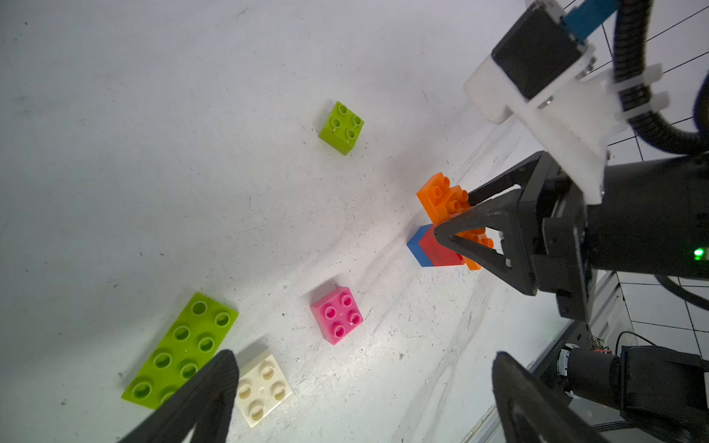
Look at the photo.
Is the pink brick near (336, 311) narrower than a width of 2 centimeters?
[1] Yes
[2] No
[2] No
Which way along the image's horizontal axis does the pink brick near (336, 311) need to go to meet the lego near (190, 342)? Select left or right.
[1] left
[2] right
[1] left
